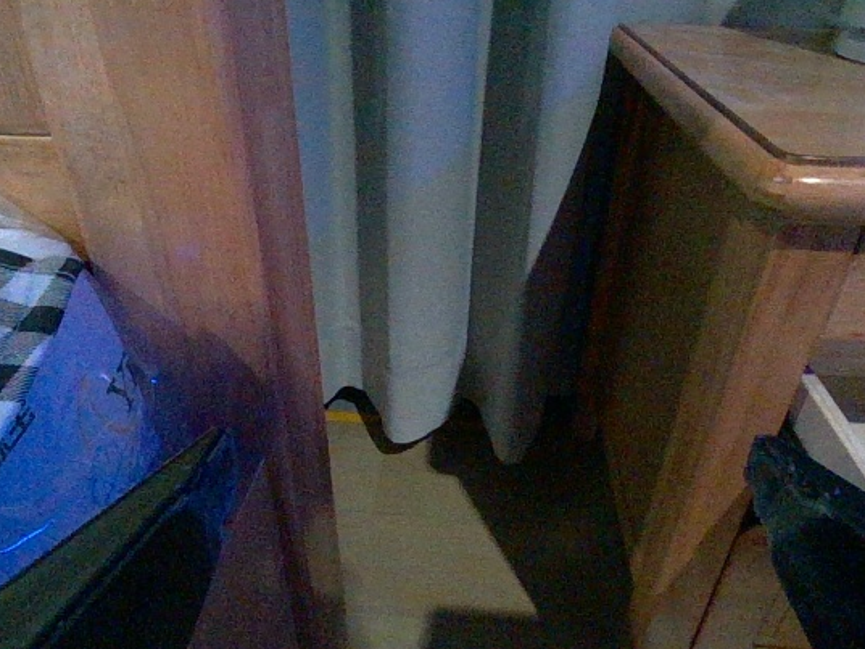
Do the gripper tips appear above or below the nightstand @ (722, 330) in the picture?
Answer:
Below
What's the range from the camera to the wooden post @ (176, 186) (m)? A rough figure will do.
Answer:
About 0.23 m
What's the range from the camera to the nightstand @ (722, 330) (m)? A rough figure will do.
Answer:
About 0.37 m
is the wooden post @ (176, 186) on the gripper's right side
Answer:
No
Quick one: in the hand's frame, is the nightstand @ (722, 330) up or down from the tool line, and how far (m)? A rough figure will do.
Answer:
Down by 0.12 m
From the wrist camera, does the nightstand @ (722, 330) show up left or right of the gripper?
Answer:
Right
